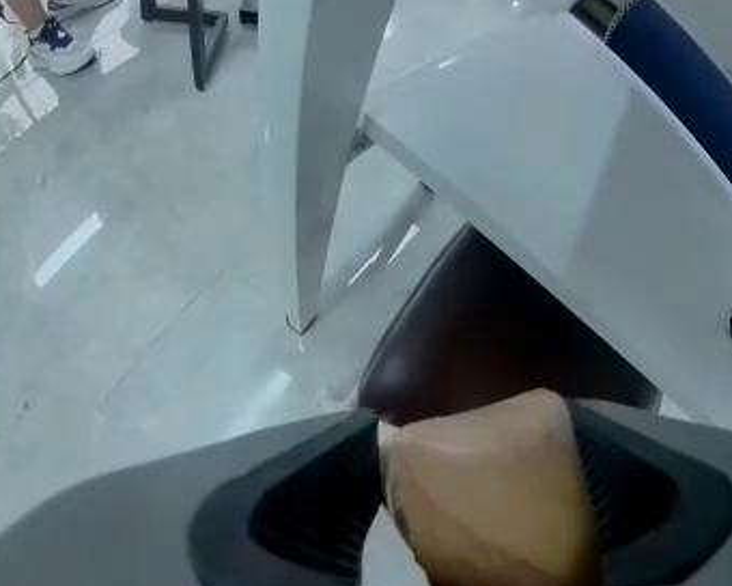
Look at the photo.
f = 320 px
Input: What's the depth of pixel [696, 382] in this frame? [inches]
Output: 6.8 in
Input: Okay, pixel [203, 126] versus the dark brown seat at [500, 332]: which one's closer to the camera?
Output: the dark brown seat at [500, 332]
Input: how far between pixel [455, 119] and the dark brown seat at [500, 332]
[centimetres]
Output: 23.2 cm
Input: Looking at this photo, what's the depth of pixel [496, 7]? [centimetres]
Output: 126.7 cm
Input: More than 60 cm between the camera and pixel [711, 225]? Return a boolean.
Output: false
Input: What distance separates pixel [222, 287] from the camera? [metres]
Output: 0.687 m
